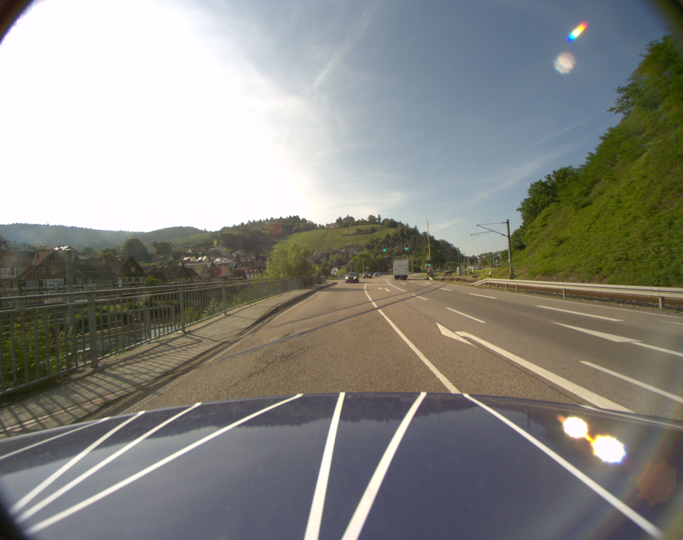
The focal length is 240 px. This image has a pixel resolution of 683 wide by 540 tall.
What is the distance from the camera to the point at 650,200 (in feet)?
63.9

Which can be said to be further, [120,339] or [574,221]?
[574,221]

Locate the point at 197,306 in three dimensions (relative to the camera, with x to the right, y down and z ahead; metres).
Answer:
(-4.47, 1.04, 7.39)

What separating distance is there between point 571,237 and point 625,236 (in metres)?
9.14

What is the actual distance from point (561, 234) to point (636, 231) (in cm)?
1668

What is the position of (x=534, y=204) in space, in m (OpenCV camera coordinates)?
(63.48, -22.53, 79.33)

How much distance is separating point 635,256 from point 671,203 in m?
5.89

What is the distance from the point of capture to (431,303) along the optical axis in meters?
12.4

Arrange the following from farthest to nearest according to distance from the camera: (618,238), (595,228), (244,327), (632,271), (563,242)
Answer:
1. (563,242)
2. (595,228)
3. (618,238)
4. (632,271)
5. (244,327)

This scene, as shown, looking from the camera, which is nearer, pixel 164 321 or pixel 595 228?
pixel 164 321

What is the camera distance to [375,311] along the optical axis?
10568 mm

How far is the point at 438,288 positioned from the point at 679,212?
1597 centimetres

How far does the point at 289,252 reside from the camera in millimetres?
24030

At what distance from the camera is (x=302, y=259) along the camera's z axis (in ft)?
78.4

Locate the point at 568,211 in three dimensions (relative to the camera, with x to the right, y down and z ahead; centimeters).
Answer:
(3335, -907, 3539)

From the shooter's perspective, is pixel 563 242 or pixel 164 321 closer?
pixel 164 321

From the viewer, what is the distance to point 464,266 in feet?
231

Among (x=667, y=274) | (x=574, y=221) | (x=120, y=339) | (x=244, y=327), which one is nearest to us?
(x=120, y=339)

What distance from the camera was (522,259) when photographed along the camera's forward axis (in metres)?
40.2

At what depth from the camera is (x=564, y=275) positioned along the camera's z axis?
20447mm

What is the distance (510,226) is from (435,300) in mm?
23006

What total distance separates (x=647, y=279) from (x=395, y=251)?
3325 cm

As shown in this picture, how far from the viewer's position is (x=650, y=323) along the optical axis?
278 inches
